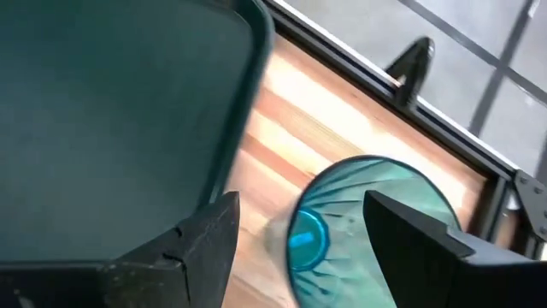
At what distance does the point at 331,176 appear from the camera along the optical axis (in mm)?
303

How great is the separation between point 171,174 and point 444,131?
319 mm

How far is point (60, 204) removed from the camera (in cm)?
24.3

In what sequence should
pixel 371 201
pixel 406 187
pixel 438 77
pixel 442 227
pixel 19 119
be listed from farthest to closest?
pixel 438 77
pixel 406 187
pixel 19 119
pixel 371 201
pixel 442 227

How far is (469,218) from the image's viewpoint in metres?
0.326

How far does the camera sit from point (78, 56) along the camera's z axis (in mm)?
275

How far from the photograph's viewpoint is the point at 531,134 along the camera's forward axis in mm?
1306

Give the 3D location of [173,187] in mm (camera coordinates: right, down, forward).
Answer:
(-101, 32, 265)

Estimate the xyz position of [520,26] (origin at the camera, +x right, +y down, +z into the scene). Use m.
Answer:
(1.291, -0.687, 1.466)

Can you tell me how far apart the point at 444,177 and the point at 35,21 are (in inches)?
18.54

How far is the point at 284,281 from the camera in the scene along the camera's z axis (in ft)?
0.877

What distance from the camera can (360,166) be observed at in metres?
0.313

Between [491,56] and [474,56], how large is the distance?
109 mm

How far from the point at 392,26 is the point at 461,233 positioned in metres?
1.423

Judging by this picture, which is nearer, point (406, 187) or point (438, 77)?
point (406, 187)

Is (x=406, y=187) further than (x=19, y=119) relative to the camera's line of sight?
Yes

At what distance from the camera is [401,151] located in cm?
33.0

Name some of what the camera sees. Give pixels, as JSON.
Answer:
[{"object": "cup", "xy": [359, 218]}]
